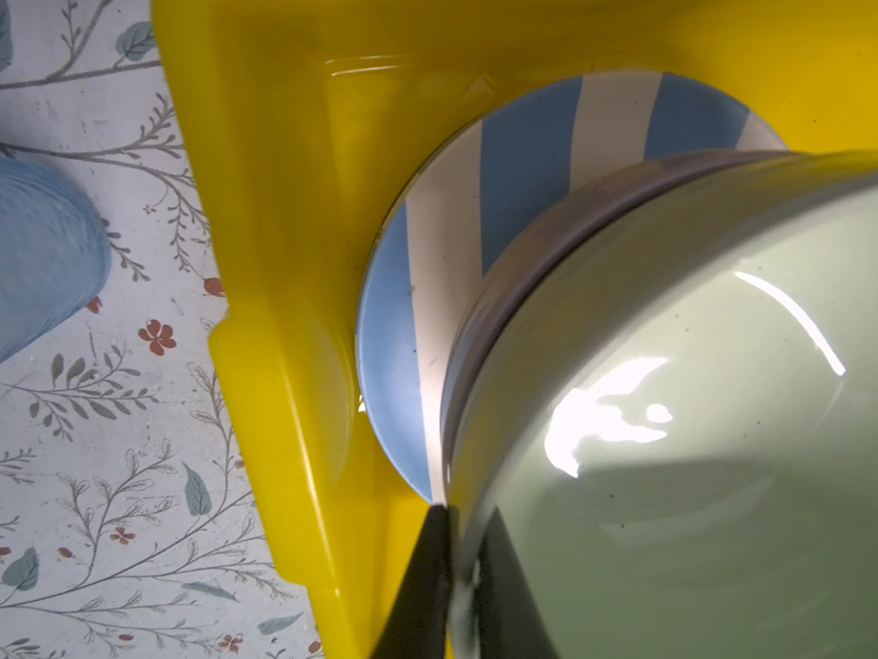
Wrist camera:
Because of the yellow plastic bin located at x=822, y=54, which side of the frame is the risky lane, right or left? right
After the wrist spins the camera 180 degrees about its viewing axis, where does the blue-white striped plate located at x=597, y=123 appear, left or right? left
